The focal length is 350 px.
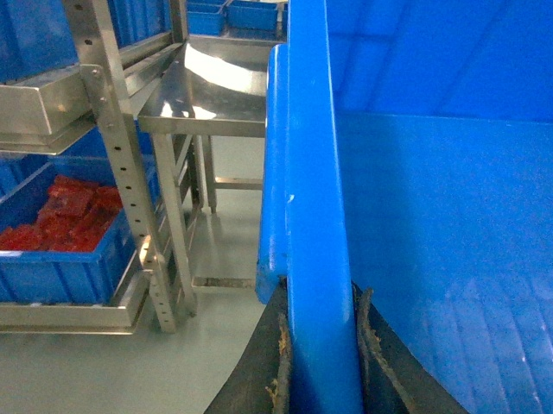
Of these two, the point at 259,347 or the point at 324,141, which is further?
the point at 324,141

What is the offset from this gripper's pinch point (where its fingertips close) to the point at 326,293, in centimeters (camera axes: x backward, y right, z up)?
(2.0, 0.1, 0.4)

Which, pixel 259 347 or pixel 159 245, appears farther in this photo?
pixel 159 245

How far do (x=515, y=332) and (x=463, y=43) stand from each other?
20.8cm

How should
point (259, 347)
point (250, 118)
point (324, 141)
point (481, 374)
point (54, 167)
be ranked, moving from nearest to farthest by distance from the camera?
point (259, 347) < point (324, 141) < point (481, 374) < point (250, 118) < point (54, 167)

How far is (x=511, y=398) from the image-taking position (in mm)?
211

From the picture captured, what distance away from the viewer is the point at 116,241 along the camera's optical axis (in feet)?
2.788

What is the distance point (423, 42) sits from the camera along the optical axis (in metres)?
0.248

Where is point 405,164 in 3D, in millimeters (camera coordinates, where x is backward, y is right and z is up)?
(-293, 101, 43)

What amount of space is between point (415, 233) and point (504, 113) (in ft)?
0.518

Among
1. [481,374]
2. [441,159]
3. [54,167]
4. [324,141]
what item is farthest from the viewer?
[54,167]

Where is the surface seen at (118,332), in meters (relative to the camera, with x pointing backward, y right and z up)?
(-0.870, -0.416, -0.296)

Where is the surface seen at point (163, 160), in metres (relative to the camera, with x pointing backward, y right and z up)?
(-0.783, -0.272, 0.122)

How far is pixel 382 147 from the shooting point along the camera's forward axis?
298 millimetres

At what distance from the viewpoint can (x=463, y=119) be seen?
323 millimetres

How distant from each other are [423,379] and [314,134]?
67mm

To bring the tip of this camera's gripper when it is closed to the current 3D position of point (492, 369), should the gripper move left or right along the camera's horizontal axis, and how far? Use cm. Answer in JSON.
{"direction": "right", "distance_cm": 12.2}

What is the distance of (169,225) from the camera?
37.23 inches

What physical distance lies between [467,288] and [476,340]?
0.036 m

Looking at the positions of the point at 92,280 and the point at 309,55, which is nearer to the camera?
the point at 309,55

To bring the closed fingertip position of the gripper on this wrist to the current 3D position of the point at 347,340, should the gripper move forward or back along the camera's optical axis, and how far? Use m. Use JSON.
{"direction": "back", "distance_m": 0.024}

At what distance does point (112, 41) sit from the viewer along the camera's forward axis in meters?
0.558

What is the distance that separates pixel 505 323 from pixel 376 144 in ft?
0.544

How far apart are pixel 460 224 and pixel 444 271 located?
4.5cm

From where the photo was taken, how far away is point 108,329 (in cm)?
86.7

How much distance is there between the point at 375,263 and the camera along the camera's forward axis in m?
0.248

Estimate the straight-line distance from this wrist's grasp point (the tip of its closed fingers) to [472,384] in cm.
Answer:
17.0
